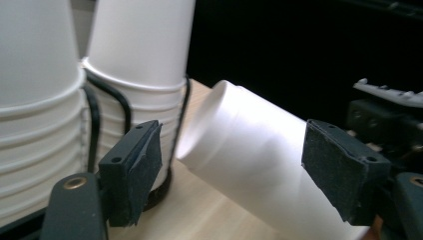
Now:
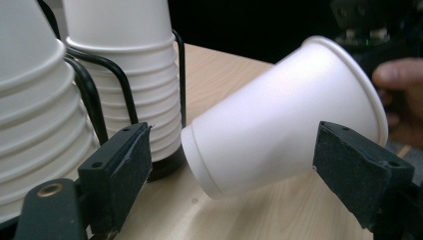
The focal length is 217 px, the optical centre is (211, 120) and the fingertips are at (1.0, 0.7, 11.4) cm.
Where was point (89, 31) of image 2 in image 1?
[108, 60]
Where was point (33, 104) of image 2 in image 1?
[36, 130]
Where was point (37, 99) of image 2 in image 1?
[42, 126]
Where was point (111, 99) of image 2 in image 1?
[111, 127]
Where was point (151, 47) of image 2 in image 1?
[161, 89]
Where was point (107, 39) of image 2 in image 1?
[124, 72]
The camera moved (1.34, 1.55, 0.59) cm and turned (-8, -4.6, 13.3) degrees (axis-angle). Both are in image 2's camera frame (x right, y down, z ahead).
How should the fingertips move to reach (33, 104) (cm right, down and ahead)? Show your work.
In image 1: (36, 130)
Lens distortion: small
Without the rotation = (36, 130) rotated by (8, 4.6, -13.3) degrees = (67, 136)
Parallax in x = 67 − 33 = 34 px
Pixels from centre = 67 − 211 = -144 px
Depth = (focal length × move right − pixels from centre × move ahead) ÷ parallax = (217 × 1.34 − (-144) × 0.59) ÷ 34 = (290.78 − (-84.96)) ÷ 34 = 375.74 ÷ 34 = 11.1 cm
Right of the camera = (x − centre x) × depth ÷ focal length = (33 − 211) × 11.1 ÷ 217 = -9.1 cm
Down from the camera = (y − centre y) × depth ÷ focal length = (104 − 120) × 11.1 ÷ 217 = -0.8 cm
Offset = (right, down, depth) − fingertips = (-9.1, -0.8, 11.1) − (1.0, 0.7, 11.4) = (-10.1, -1.5, -0.3) cm
Between the fingers? no
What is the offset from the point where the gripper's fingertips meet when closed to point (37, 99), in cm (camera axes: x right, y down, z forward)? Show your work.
In image 1: (42, 126)
Lens distortion: small
Without the rotation = (42, 126) rotated by (8, 4.6, -13.3) degrees = (71, 131)
Parallax in x = 71 − 37 = 34 px
Pixels from centre = 71 − 211 = -140 px
Depth = (focal length × move right − pixels from centre × move ahead) ÷ parallax = (217 × 1.34 − (-140) × 0.59) ÷ 34 = (290.78 − (-82.6)) ÷ 34 = 373.38 ÷ 34 = 11.0 cm
Right of the camera = (x − centre x) × depth ÷ focal length = (37 − 211) × 11.0 ÷ 217 = -8.8 cm
Down from the camera = (y − centre y) × depth ÷ focal length = (99 − 120) × 11.0 ÷ 217 = -1.1 cm
Offset = (right, down, depth) − fingertips = (-8.8, -1.1, 11.0) − (1.0, 0.7, 11.4) = (-9.8, -1.8, -0.4) cm
Between the fingers? no
